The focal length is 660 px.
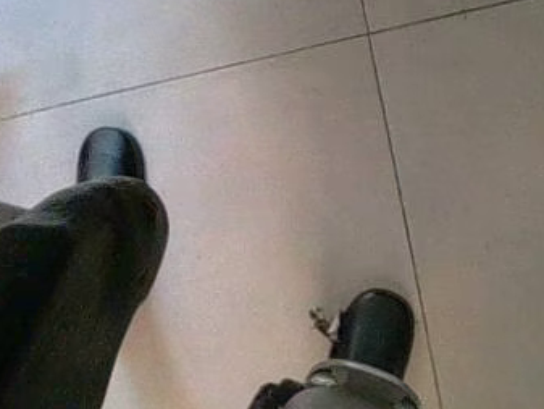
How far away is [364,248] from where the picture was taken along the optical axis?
0.635 metres

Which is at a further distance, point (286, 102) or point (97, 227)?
point (286, 102)

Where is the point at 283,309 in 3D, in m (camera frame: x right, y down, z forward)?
(0.012, 0.104, 0.657)

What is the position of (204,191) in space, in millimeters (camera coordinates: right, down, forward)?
(-68, -13, 668)

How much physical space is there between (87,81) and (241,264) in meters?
0.249

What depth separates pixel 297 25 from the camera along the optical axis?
63.3cm

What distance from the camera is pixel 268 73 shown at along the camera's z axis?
643 mm

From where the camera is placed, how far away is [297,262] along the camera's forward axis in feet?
2.137

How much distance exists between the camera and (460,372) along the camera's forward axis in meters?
0.620

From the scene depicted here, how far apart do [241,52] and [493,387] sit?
402 mm

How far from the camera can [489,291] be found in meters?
0.606

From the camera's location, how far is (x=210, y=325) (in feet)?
2.216

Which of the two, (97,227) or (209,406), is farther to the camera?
(209,406)

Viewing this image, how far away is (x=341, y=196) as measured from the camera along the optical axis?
637 mm

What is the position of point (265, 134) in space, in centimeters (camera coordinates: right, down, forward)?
(-0.6, -6.9, 64.9)

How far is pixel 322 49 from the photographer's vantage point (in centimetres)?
62.9

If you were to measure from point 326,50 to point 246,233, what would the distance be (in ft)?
0.649

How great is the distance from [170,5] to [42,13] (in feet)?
0.471

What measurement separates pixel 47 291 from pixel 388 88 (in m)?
0.576

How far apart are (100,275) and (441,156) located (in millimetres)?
558

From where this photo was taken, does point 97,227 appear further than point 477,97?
No
